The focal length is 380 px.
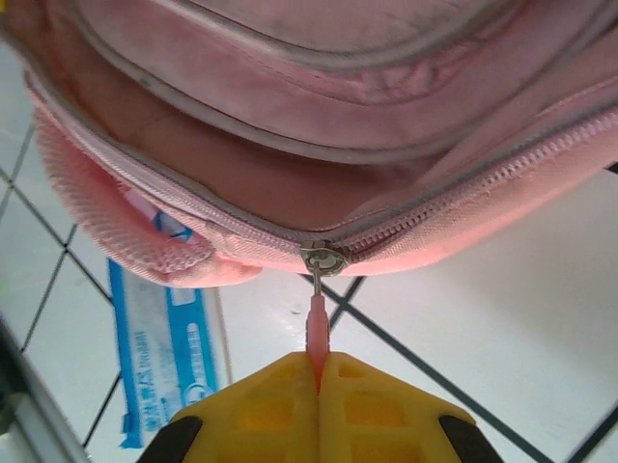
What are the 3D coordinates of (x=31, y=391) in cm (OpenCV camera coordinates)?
(-21.6, 12.1, 29.5)

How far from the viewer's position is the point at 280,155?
0.132 meters

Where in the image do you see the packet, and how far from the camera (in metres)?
(164, 357), 0.221 metres

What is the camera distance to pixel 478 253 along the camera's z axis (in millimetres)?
149

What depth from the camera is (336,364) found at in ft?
0.273

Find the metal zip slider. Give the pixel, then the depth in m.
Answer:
(323, 258), 0.096 m

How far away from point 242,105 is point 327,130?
34 mm

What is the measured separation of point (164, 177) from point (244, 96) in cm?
4.4

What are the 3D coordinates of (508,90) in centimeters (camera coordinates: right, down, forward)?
(5.6, -4.1, 10.6)

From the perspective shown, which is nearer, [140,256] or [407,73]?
[407,73]

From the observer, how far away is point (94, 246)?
0.264 m

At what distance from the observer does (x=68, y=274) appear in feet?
0.909

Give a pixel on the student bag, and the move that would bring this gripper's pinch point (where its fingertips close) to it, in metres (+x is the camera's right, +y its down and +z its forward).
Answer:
[290,106], offset (-0.009, -0.079, 0.040)

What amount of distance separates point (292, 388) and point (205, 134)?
0.324ft

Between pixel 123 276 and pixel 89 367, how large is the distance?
7.5 centimetres

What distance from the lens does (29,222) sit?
306mm

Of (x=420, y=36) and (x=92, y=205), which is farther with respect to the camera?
(x=92, y=205)

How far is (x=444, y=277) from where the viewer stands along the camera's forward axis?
15.5cm

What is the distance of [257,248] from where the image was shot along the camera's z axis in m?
0.112

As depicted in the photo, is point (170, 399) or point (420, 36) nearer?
point (420, 36)
